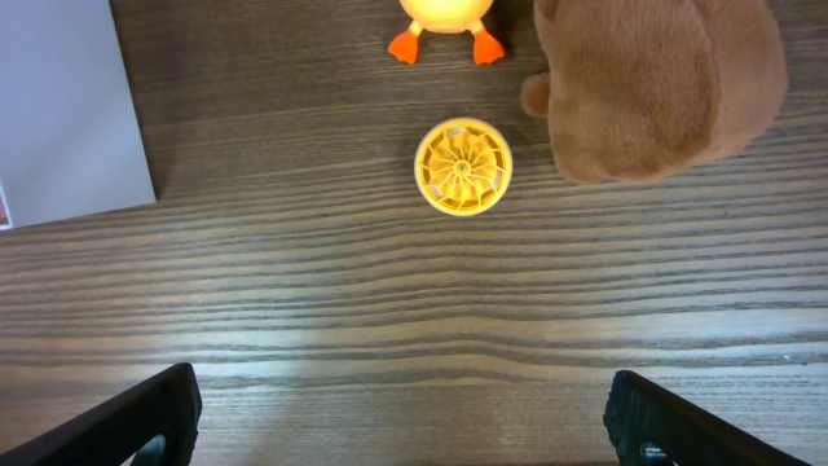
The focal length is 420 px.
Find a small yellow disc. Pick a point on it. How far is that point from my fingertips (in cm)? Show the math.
Where the fingertips would meet: at (409, 385), depth ≈ 9.5 cm
Small yellow disc: at (463, 153), depth ≈ 21.9 cm
Ahead = object depth - fingertip depth = 21.9 - 9.5 = 12.4 cm
Right of the fingertips ≈ 2.8 cm
Down from the fingertips ≈ -7.6 cm
Total distance = sqrt(ahead^2 + right^2 + down^2) = sqrt(12.4^2 + 2.8^2 + (-7.6)^2) = 14.8 cm
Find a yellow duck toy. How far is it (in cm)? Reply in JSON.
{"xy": [456, 18], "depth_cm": 19.9}
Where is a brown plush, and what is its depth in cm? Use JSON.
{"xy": [656, 95], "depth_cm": 15.6}
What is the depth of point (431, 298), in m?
0.262
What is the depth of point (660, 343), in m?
0.249
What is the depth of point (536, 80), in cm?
22.2
